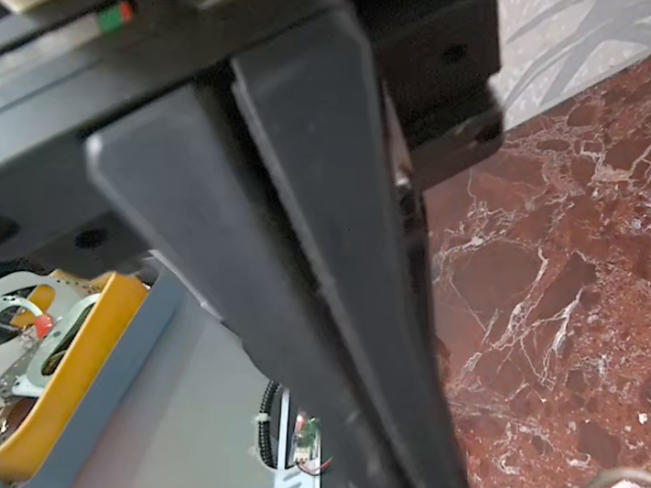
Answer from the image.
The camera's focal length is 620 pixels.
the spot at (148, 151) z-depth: 10.1 cm
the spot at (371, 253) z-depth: 9.5 cm
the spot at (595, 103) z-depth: 58.7 cm
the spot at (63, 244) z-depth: 13.5 cm
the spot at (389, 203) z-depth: 9.6 cm
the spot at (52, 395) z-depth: 67.2 cm
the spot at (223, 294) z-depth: 9.8 cm
